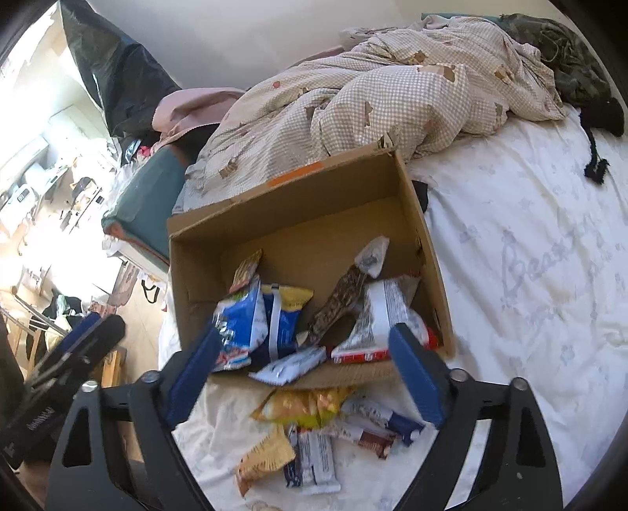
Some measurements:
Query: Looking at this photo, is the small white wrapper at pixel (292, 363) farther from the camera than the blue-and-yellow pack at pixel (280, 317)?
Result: nope
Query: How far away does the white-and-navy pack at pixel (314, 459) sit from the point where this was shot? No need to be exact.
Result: 19 cm
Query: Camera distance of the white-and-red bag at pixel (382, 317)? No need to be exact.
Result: 20 cm
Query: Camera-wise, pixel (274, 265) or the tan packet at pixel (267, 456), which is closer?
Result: the tan packet at pixel (267, 456)
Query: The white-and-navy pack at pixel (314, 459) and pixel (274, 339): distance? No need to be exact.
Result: 15 cm
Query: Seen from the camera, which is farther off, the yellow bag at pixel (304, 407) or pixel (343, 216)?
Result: pixel (343, 216)
